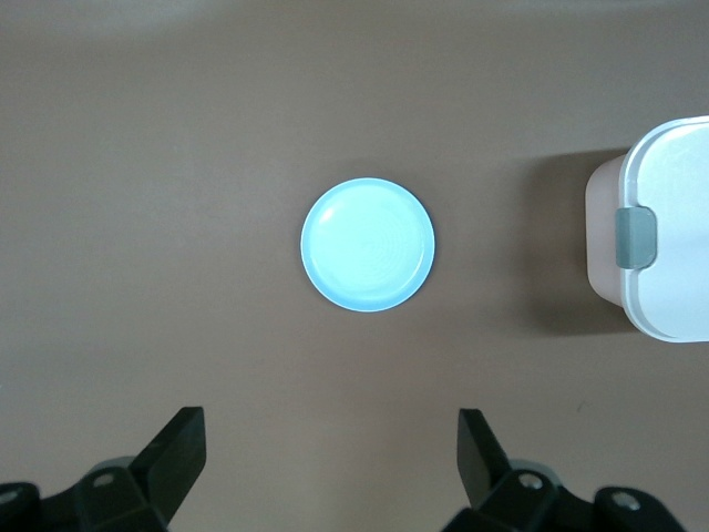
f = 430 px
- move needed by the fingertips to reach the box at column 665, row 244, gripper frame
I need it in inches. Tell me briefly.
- Travel 13.1 inches right, 2.6 inches up and 11.4 inches forward.
